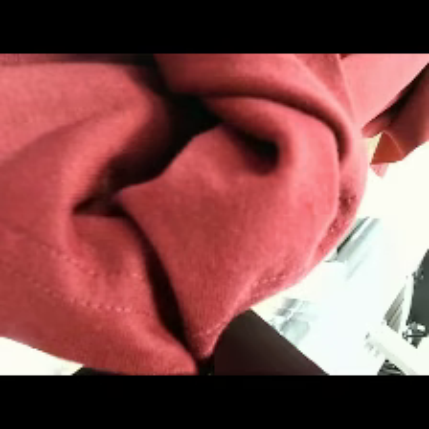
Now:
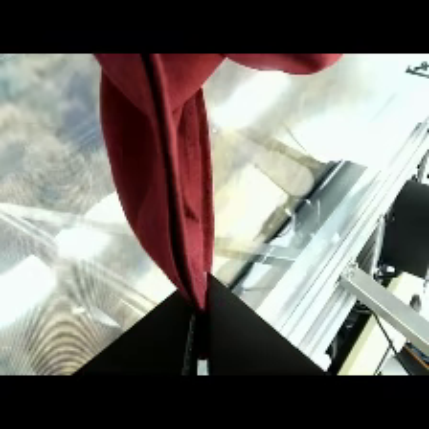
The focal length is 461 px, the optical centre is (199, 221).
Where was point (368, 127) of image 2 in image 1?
[395, 186]
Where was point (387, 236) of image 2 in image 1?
[416, 296]
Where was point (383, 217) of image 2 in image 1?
[412, 275]
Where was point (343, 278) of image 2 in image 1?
[372, 336]
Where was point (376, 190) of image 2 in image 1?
[404, 247]
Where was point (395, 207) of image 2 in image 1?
[424, 265]
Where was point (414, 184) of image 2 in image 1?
out of view
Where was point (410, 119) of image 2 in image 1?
out of view
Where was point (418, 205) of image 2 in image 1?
out of view
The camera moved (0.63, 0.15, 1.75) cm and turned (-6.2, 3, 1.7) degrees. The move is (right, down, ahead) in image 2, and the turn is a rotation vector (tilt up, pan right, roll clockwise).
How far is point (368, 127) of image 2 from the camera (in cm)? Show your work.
In image 1: (395, 186)
Lens distortion: small
Without the rotation = (395, 186) rotated by (6.2, -3, -1.7) degrees = (368, 131)
Shift in y = 131 - 127 = 4 px, too small to triangulate
Estimated depth ~ 56.2 cm
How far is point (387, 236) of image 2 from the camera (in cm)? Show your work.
In image 1: (416, 296)
Lens distortion: small
Without the rotation = (416, 296) rotated by (6.2, -3, -1.7) degrees = (386, 238)
Shift in y = 238 - 236 = 2 px, too small to triangulate
Estimated depth ~ 68.7 cm
